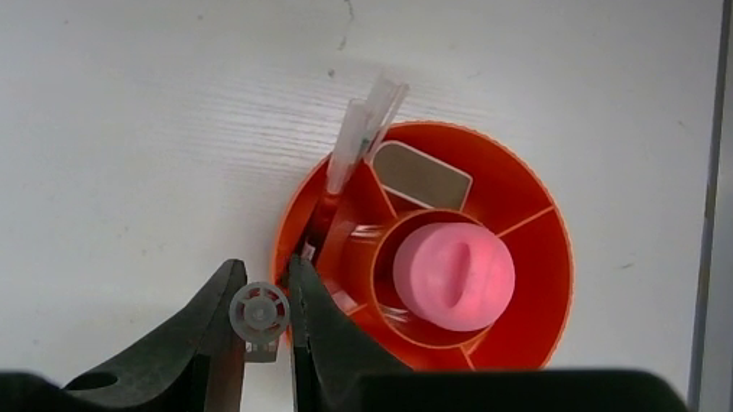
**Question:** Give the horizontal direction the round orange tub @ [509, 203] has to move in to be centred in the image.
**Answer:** left

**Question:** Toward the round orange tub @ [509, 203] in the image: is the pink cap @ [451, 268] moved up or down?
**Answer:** up

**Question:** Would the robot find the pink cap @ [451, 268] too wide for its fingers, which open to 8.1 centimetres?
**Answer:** no

